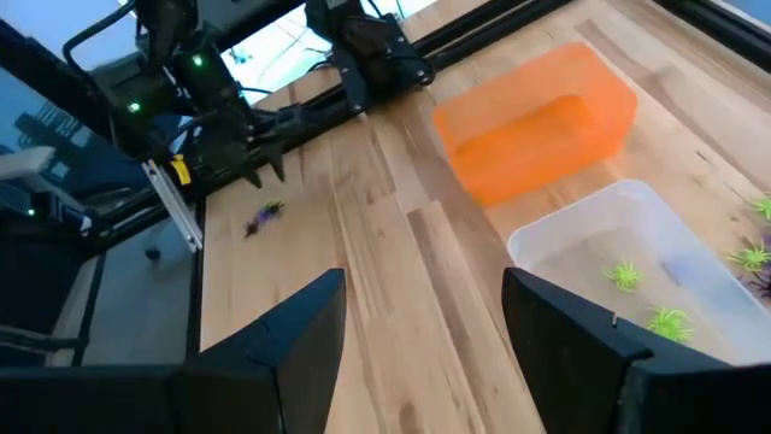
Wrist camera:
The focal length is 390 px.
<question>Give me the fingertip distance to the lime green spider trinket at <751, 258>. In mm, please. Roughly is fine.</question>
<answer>360mm</answer>
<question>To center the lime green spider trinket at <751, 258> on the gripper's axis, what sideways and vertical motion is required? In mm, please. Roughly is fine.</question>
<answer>right by 288mm, down by 90mm</answer>
